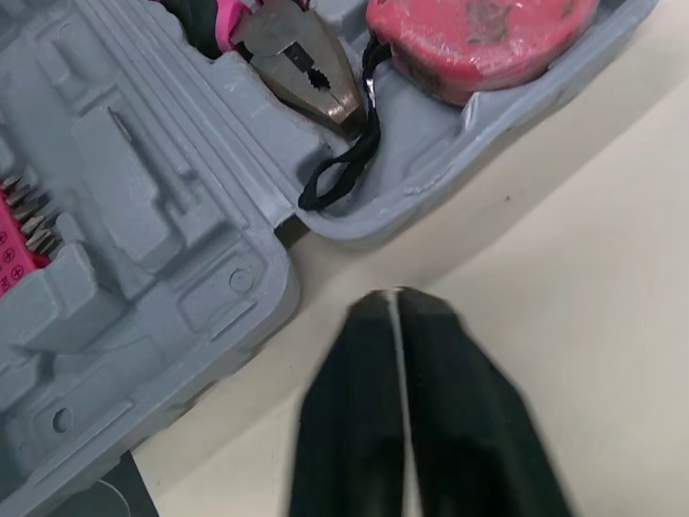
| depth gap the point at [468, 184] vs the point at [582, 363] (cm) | 2 |
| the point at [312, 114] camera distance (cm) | 14 |
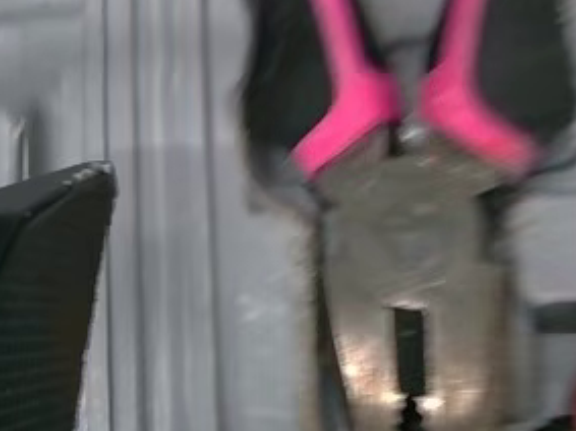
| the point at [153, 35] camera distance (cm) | 12 |
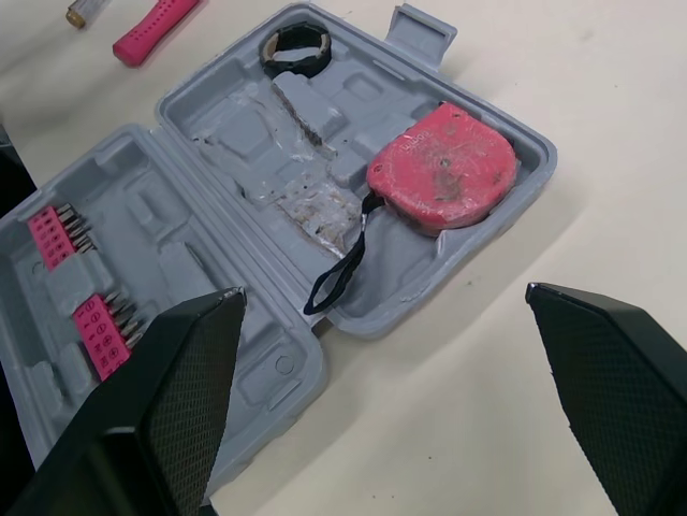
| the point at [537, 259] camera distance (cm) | 18 |
